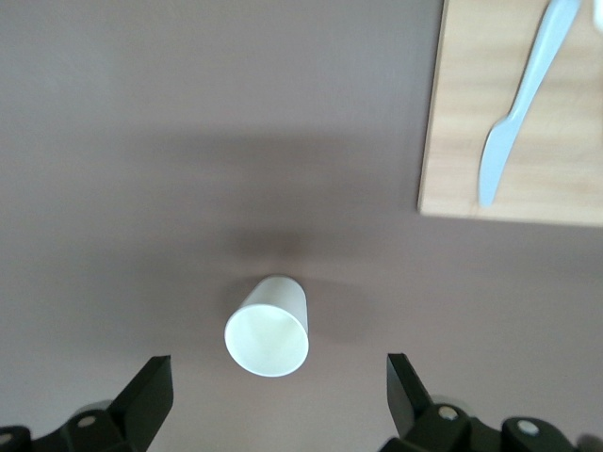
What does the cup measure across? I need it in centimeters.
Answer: 7.2cm.
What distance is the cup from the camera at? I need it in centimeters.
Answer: 34.0cm.
